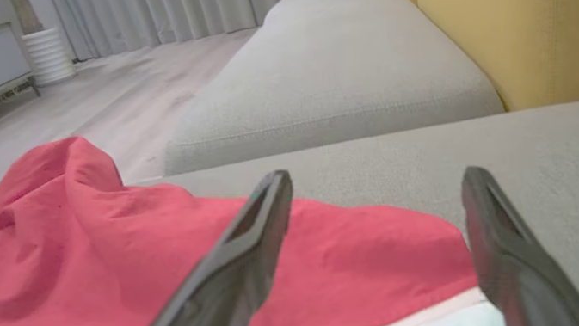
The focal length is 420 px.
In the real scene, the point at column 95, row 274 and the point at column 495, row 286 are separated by 29.0 cm, point to point.
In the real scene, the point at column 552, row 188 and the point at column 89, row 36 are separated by 428.8 cm, point to point.
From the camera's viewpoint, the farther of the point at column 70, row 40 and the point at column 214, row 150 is the point at column 70, row 40.
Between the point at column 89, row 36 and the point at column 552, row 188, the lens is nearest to the point at column 552, row 188.
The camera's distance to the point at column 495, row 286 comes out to 7.8 cm.
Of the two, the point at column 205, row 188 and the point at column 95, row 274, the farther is the point at column 205, row 188.
